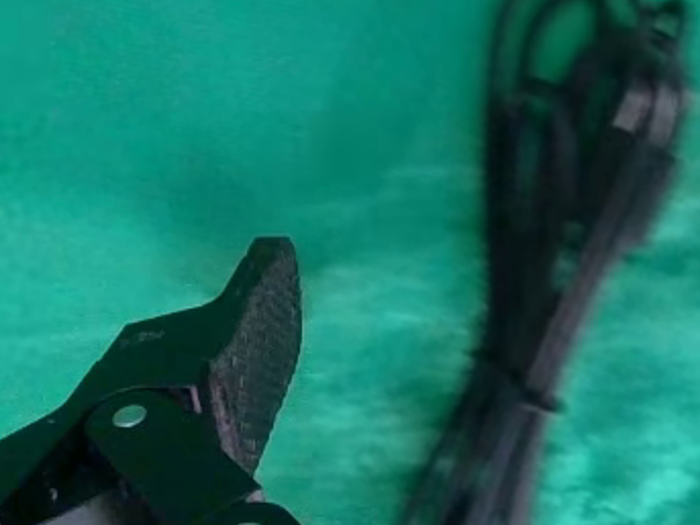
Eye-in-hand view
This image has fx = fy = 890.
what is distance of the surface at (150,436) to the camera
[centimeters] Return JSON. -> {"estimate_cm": 10.2}
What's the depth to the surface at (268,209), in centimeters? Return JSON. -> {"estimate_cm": 15.1}
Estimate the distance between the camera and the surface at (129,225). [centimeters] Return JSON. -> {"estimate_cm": 15.2}
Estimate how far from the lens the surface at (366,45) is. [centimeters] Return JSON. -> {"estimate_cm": 14.1}
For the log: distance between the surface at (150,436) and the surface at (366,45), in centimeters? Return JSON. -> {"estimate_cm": 6.9}
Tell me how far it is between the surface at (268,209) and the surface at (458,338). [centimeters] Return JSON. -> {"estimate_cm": 3.9}
